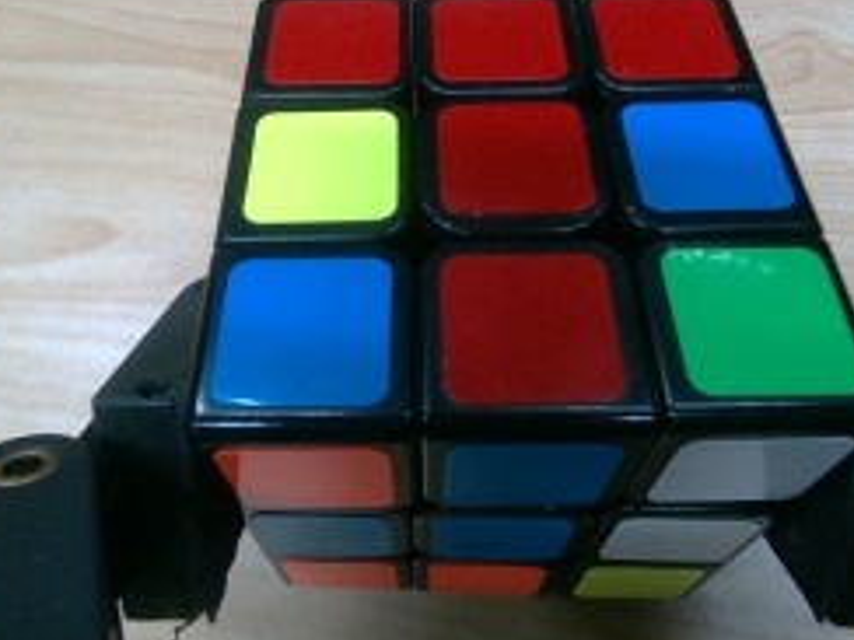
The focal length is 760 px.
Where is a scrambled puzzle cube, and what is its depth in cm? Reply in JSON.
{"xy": [540, 372], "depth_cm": 5.9}
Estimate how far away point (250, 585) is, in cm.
12.1
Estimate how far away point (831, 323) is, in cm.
6.0
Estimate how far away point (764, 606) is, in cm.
11.2
